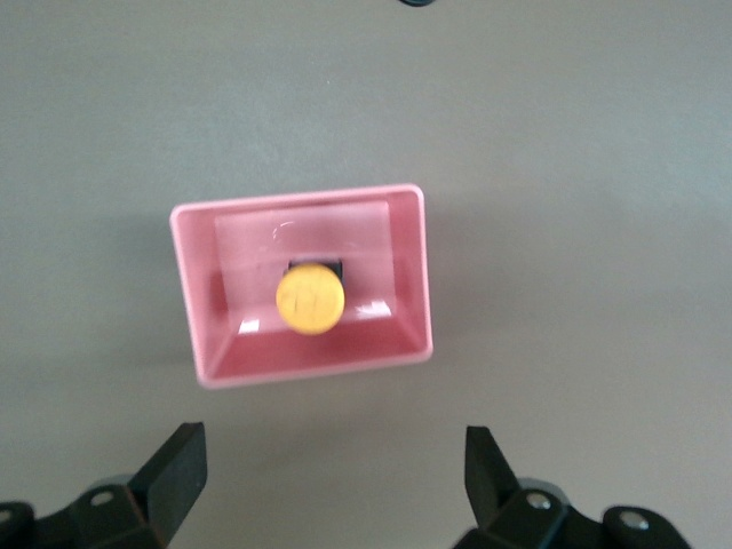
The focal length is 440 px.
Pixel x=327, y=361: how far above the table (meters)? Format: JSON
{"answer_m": 0.048}
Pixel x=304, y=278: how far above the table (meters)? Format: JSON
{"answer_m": 0.079}
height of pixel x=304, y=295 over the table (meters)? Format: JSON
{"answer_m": 0.081}
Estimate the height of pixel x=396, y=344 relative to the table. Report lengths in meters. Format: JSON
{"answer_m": 0.037}
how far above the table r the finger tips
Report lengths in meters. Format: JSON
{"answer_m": 0.174}
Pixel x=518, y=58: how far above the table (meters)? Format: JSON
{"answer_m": 0.000}
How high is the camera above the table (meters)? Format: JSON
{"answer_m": 0.326}
